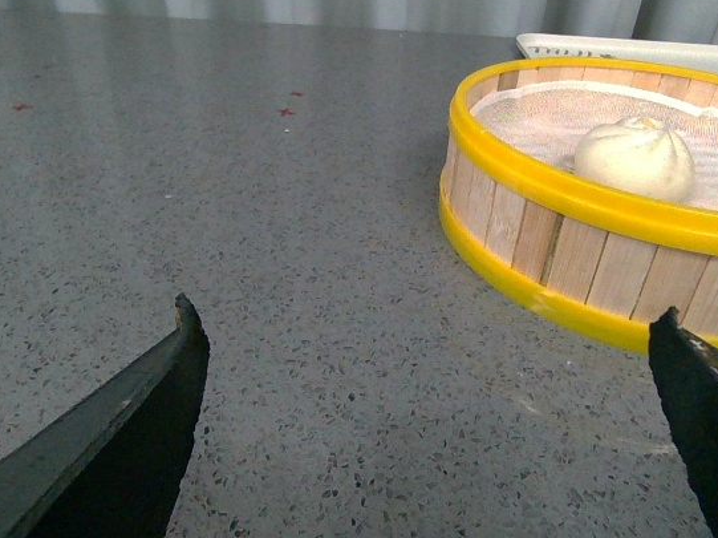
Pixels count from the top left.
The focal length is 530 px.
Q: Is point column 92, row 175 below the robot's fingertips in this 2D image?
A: No.
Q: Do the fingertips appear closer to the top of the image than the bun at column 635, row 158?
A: No.
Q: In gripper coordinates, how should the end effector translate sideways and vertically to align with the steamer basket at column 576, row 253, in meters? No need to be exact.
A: Right by 0.07 m and down by 0.05 m.
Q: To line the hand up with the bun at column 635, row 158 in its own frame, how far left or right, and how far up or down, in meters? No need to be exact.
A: Right by 0.12 m and down by 0.03 m.
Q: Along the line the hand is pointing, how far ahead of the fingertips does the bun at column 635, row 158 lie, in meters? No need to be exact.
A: Roughly 0.16 m.
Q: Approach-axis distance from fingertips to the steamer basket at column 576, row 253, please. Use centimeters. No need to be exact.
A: Roughly 10 cm.
